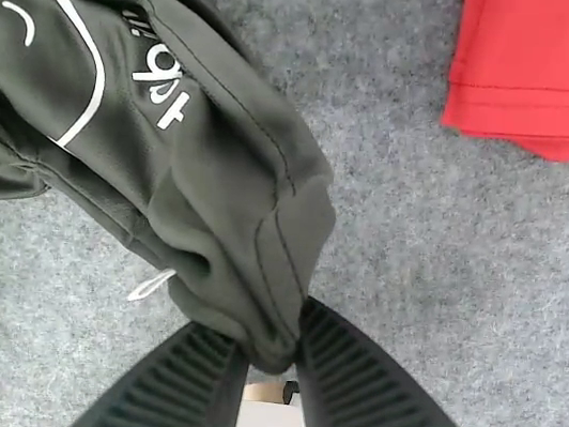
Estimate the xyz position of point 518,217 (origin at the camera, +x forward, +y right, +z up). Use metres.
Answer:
(0.227, 0.112, -0.002)

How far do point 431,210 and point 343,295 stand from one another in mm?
61

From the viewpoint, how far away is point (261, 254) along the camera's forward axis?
0.400 ft

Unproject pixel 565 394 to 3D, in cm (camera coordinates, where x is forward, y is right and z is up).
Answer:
(25.4, 15.2, -9.8)

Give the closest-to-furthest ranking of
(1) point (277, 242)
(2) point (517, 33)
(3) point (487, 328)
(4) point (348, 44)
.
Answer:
(1) point (277, 242)
(2) point (517, 33)
(4) point (348, 44)
(3) point (487, 328)

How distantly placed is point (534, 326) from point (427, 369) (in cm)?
5.9

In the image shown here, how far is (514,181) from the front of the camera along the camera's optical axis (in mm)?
221

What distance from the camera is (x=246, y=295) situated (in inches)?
4.73

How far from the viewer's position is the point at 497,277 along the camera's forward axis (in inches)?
9.29

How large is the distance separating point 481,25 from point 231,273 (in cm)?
14.1

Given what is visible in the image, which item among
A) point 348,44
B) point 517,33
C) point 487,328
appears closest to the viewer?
point 517,33

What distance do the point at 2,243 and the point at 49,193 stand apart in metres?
0.037

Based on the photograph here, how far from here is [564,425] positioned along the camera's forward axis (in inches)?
10.21

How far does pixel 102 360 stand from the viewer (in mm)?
262

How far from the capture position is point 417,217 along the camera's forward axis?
0.751 feet

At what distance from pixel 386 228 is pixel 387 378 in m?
0.141

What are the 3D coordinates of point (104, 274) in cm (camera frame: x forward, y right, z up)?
(24.6, -9.0, -3.0)

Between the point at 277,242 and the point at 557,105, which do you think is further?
the point at 557,105

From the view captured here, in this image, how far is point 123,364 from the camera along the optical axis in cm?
26.2

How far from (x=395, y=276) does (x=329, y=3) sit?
0.130 m

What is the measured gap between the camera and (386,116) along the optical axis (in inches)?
8.49

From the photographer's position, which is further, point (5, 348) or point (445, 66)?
point (5, 348)
